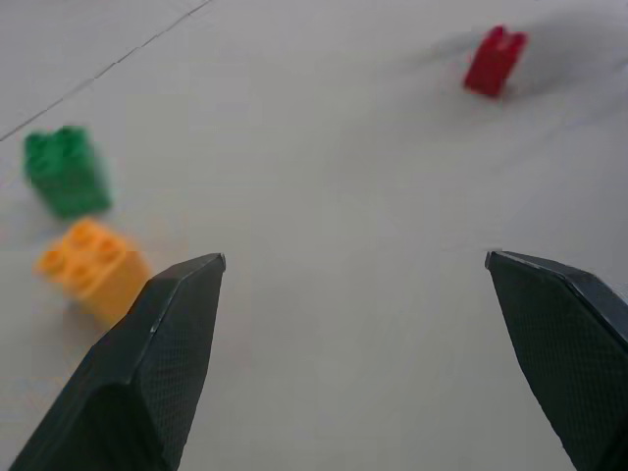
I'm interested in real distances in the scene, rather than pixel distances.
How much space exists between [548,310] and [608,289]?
1.1cm

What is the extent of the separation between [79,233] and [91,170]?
0.181ft

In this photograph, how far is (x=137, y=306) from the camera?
0.068m

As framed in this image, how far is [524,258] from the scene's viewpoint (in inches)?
3.52

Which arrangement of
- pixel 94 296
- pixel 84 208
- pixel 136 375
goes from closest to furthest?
pixel 136 375 < pixel 94 296 < pixel 84 208

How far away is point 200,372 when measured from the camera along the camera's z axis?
3.12 inches

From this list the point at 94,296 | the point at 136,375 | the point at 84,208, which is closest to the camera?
the point at 136,375

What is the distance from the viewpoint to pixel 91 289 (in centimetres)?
16.6

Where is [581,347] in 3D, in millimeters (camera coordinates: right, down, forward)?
(46, 19, 66)

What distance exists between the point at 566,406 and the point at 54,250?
0.646 feet

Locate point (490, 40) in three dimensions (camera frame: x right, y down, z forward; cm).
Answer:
(13.7, -15.4, 29.9)

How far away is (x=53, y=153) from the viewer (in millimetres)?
209

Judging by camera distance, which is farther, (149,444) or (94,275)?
(94,275)

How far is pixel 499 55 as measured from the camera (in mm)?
295

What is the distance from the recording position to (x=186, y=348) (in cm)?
7.2

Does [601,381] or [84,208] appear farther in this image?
[84,208]

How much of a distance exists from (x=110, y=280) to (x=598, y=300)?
0.571 feet

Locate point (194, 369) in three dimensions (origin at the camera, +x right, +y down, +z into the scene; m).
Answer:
(-0.023, 0.026, 0.075)

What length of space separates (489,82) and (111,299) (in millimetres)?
313

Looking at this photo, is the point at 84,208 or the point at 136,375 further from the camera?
the point at 84,208

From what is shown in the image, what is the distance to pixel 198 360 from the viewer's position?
0.256 ft

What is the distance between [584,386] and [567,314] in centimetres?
1.2

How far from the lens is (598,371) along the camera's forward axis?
6.2 centimetres
